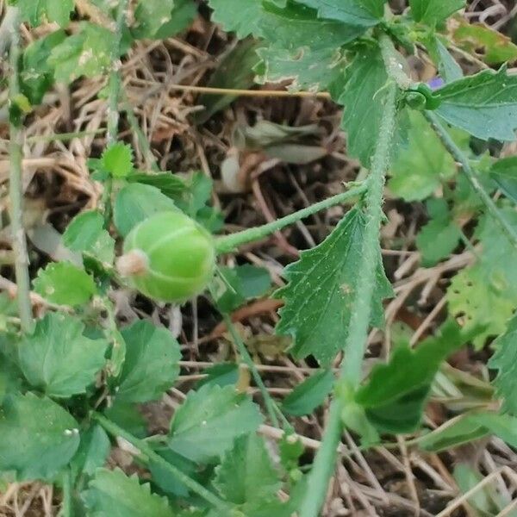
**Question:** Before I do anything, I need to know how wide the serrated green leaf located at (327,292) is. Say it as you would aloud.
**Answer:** one centimetre

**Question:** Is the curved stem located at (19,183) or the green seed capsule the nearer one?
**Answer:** the green seed capsule

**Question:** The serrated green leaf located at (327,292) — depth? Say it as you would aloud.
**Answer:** fourteen centimetres

